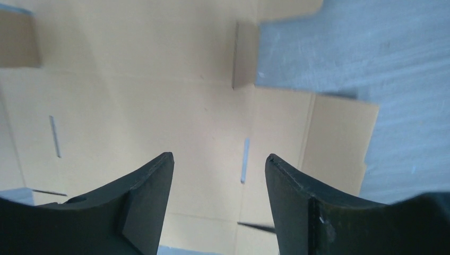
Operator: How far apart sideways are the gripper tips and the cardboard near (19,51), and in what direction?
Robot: 23.4 cm left, more or less.
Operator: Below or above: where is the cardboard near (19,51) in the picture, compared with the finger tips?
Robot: The cardboard near (19,51) appears above the finger tips in the picture.
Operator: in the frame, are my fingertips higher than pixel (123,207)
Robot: Yes.
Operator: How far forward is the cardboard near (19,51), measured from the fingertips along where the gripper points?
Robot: 16.0 cm from the fingertips.
